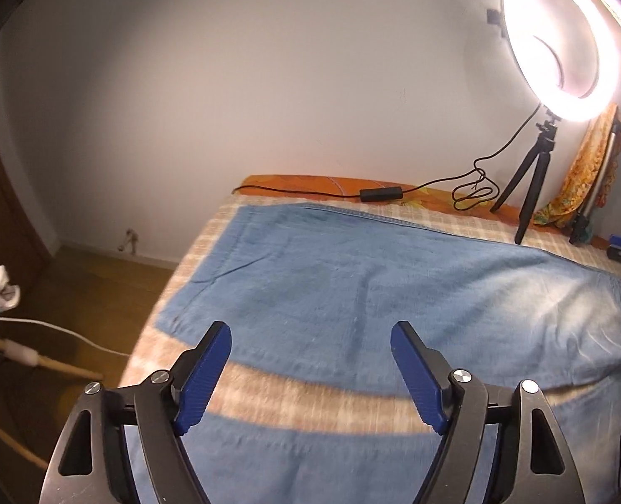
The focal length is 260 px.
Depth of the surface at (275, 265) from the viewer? About 277 mm
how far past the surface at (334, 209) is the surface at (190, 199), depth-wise About 159 mm
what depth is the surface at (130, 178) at About 491 mm
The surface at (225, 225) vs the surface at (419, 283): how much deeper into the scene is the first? About 75 mm
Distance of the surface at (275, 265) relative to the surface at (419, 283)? About 159 mm
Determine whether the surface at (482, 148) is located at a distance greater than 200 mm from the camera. Yes
